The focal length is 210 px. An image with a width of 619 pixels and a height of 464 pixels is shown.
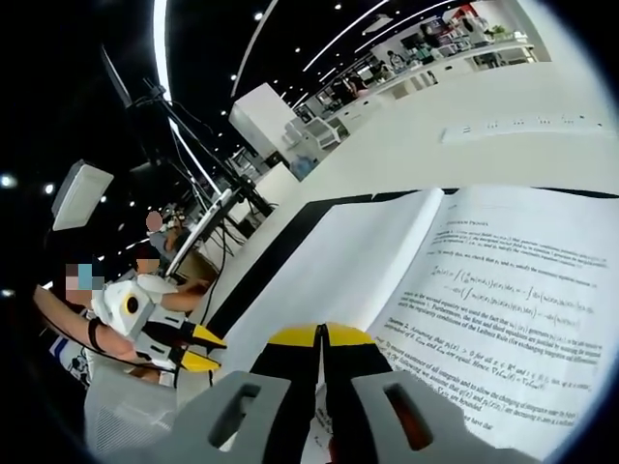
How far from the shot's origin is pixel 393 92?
201.9 cm

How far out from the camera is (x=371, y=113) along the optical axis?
2.07 meters

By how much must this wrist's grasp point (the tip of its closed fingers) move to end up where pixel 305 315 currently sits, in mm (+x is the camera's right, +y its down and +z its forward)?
(-15, 7, 42)

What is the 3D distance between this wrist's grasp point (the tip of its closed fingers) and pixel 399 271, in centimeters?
6.3

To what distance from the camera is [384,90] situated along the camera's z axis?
1.90 m

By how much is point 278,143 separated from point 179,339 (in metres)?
4.32

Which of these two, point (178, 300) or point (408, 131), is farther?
point (178, 300)

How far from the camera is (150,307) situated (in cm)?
20.5

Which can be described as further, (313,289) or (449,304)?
(313,289)

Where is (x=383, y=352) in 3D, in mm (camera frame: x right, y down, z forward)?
(35, 62, 93)

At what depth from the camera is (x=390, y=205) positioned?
19.9cm

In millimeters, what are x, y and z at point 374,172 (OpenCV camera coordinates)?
(89, -99, 299)

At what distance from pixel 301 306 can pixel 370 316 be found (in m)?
0.08

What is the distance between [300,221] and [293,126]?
11.826ft

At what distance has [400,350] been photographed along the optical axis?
0.09m

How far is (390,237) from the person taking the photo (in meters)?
0.16

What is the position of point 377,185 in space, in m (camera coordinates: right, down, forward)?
(0.081, -0.069, 0.262)

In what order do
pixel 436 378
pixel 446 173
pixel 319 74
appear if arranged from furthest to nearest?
1. pixel 319 74
2. pixel 446 173
3. pixel 436 378

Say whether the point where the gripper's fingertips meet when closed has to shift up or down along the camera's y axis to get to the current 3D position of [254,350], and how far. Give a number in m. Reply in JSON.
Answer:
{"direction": "down", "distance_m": 0.052}

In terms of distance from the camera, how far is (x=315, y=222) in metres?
0.31

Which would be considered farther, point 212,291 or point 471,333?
point 212,291

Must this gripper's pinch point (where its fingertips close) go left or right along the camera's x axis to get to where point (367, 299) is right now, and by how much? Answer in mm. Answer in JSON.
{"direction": "right", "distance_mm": 29}

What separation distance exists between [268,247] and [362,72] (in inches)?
219.81

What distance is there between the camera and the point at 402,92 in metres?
2.11

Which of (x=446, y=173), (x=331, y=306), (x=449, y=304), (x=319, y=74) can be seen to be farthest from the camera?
(x=319, y=74)

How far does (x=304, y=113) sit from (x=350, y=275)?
5.45 metres

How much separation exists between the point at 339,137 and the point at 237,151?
9.298ft
